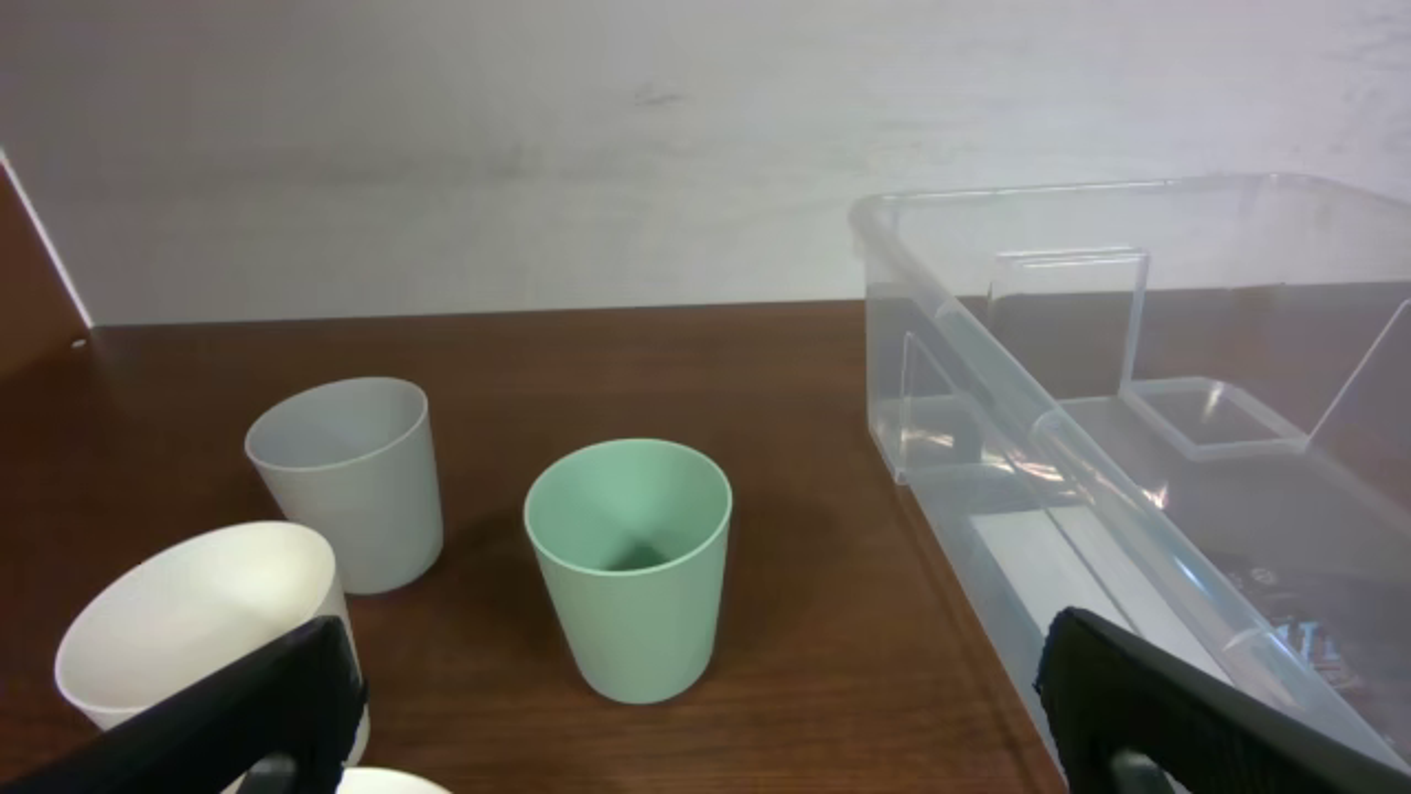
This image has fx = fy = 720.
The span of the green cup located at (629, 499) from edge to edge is 62 millimeters.
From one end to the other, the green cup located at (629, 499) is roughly 103 millimeters.
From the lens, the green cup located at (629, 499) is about 305 millimeters away.
